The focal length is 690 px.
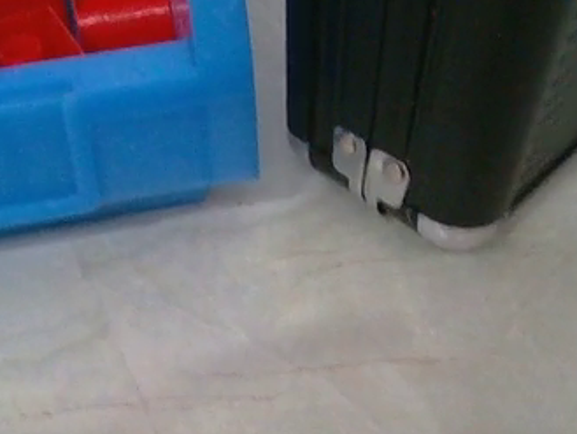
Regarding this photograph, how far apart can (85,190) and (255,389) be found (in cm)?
6.3

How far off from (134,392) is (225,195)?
0.223ft

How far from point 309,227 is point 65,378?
0.077 m

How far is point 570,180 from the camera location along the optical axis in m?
0.206

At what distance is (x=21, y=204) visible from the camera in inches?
6.53

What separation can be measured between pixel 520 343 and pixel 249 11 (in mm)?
163

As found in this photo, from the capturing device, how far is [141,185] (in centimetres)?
16.9

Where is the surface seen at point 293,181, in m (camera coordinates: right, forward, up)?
(0.001, 0.207, 0.010)

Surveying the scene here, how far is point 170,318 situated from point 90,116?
54mm

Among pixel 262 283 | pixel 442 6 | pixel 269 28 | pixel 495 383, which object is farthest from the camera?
pixel 269 28

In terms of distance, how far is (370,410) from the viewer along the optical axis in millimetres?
155

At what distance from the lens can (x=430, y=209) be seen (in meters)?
0.167

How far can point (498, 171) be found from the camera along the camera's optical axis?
0.156m

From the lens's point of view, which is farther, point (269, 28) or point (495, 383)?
point (269, 28)

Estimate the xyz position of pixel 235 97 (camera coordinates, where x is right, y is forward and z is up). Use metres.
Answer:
(-0.012, 0.155, 0.026)

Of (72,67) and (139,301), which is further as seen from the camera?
(139,301)

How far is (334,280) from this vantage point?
0.181 meters

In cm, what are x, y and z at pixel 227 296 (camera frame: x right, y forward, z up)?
(-1.6, 17.7, -2.1)

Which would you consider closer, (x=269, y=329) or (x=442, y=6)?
(x=442, y=6)

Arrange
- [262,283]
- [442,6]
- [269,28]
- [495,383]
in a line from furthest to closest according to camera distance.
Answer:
[269,28], [262,283], [495,383], [442,6]

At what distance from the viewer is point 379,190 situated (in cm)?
17.5

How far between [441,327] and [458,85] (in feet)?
0.197

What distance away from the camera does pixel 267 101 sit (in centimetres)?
23.3
